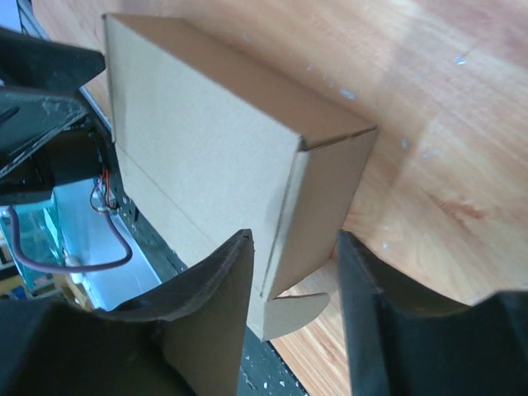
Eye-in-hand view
- gripper advance to level with the box at (x=243, y=152) (cm): 4
- the box at (x=243, y=152) horizontal side vs hand: left
